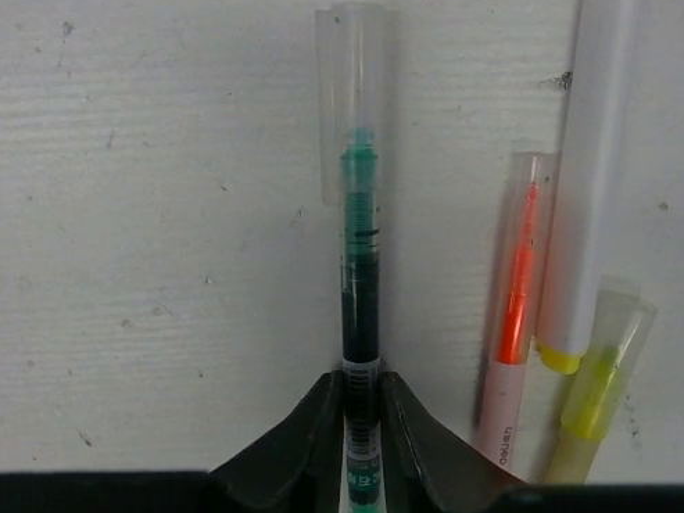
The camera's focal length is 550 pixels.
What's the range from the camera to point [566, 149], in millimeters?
128 mm
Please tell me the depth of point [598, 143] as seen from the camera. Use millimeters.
124 mm
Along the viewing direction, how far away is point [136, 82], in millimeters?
131 mm
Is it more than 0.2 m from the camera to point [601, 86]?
No
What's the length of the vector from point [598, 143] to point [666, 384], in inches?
2.8 in
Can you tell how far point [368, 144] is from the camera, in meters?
0.129 m
